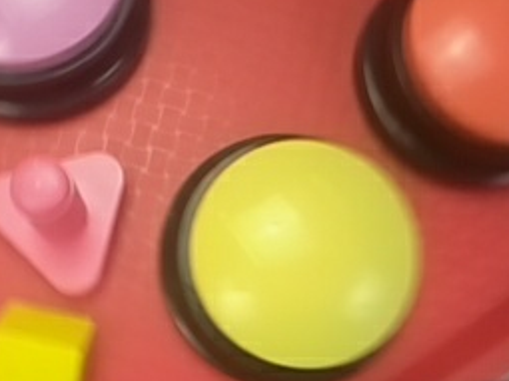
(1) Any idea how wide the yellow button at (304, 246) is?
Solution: Around 7.0 cm
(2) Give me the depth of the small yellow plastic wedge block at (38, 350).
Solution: Around 20.2 cm
